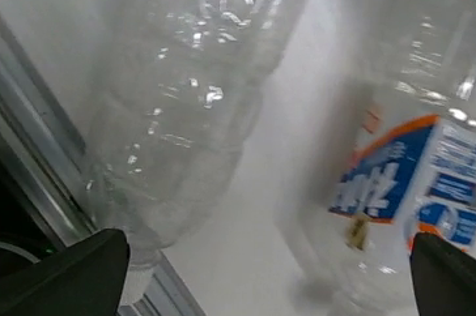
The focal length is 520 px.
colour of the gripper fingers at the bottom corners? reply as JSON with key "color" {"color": "black"}
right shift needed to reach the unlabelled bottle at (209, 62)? No.
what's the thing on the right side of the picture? It's a clear plastic bottle with a printed label.
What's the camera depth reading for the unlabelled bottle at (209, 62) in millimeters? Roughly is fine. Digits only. 211
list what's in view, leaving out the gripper There are two clear plastic bottles, one with a label and one without, on a pale surface next to a metal rail.
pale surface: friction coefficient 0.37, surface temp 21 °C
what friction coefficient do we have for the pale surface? The pale surface's friction coefficient is 0.37.
